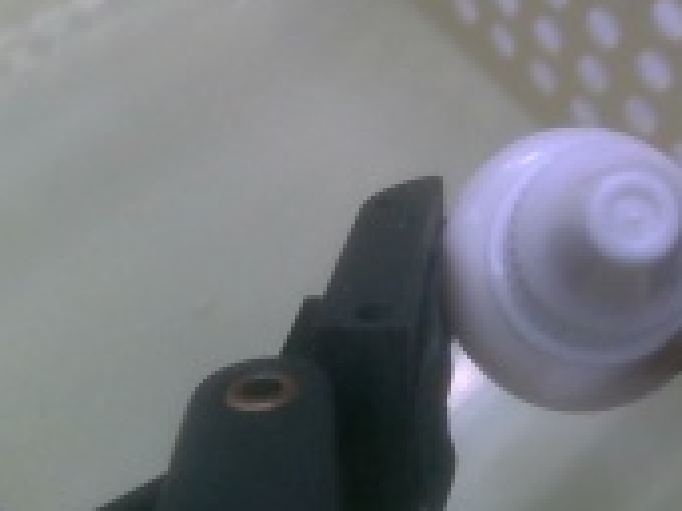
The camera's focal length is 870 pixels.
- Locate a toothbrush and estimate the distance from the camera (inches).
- I can't spot any toothbrush.
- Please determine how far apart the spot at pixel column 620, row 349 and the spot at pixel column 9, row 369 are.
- The spot at pixel column 9, row 369 lies at a distance from the spot at pixel column 620, row 349 of about 7.1 in.
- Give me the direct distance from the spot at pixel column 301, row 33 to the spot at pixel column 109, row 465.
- The direct distance between the spot at pixel column 301, row 33 and the spot at pixel column 109, row 465 works out to 4.9 in.
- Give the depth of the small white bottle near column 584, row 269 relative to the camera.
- The photo places the small white bottle near column 584, row 269 at a depth of 3.1 in.
